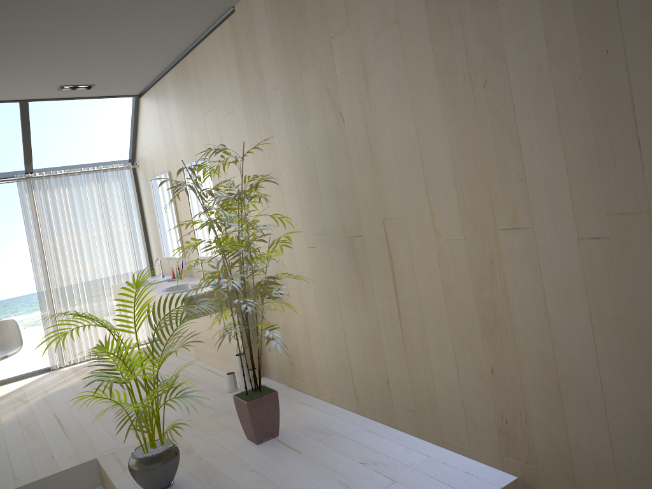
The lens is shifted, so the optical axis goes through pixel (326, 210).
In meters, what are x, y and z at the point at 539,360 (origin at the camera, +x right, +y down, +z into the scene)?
(0.85, 0.60, 2.25)

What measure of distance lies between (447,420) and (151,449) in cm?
151

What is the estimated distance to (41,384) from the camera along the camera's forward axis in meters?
5.49

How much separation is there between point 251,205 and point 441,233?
6.42 feet

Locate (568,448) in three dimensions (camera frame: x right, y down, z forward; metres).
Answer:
(0.95, 0.93, 2.20)

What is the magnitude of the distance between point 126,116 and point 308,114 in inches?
550

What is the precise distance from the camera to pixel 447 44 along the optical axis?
2.39 meters

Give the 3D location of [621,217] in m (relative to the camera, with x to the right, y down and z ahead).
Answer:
(0.99, 0.02, 1.88)

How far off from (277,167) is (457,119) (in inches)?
64.7

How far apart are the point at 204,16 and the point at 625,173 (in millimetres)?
3132

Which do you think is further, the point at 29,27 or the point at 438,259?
the point at 29,27

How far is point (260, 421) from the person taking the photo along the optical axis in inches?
127

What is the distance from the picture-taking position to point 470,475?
8.26ft

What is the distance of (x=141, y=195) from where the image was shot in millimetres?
6603

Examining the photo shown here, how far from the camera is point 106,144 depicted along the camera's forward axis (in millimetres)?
15822

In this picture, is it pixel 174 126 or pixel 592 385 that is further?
pixel 174 126

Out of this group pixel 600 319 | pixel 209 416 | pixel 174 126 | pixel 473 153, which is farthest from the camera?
pixel 174 126

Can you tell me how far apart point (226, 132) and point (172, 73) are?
46.9 inches

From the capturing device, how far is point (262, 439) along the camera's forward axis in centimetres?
324

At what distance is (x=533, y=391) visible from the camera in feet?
7.55

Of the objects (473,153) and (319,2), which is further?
(319,2)

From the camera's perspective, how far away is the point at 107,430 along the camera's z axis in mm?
3902

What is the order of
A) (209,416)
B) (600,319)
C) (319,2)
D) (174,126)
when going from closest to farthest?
(600,319), (319,2), (209,416), (174,126)
